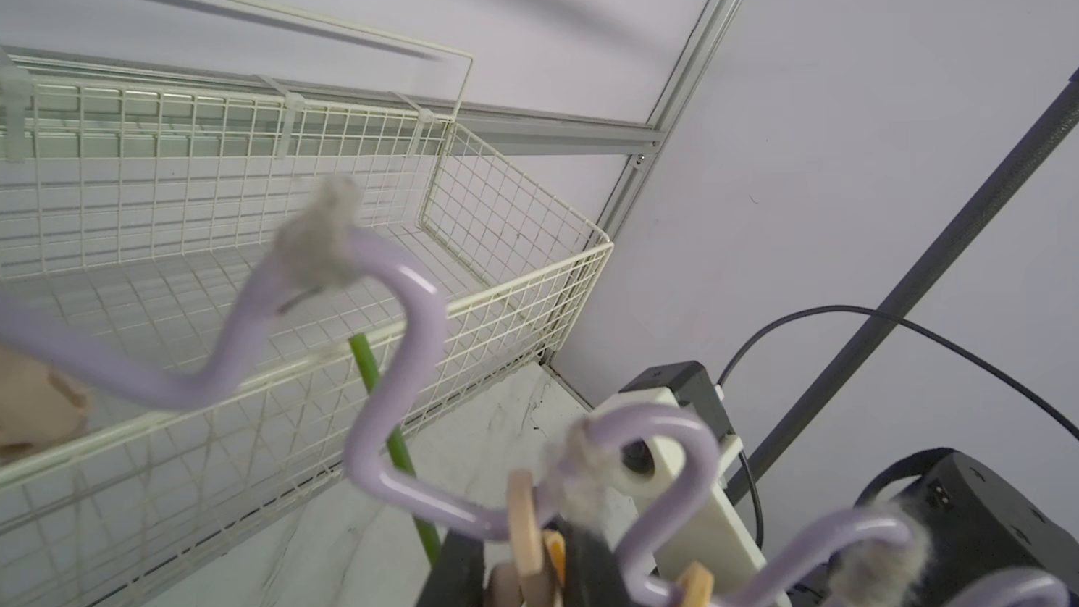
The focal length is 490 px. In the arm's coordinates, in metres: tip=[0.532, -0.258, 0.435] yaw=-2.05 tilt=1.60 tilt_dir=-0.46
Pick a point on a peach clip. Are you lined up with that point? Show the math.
Peach clip: at (531, 586)
Where the gripper would land, going straight down: (529, 531)
Offset right in the picture ≈ -0.003 m
Offset up in the picture ≈ -0.016 m
Picture right, in the arm's axes = (cos(yaw), sin(yaw)) = (cos(-2.05), sin(-2.05)) = (-0.461, -0.887)
Picture up, in the arm's axes = (-sin(yaw), cos(yaw)) = (0.887, -0.461)
Move = offset right × picture right + offset up × picture up = -0.003 × (-0.461, -0.887) + (-0.016) × (0.887, -0.461) = (-0.013, 0.010) m
Target = tip + move = (0.532, -0.258) + (-0.013, 0.010) = (0.519, -0.248) m
Distance to move = √((-0.013)² + 0.010²) = 0.016 m
Lined up (within 0.02 m)? 0.016 < 0.02, so yes
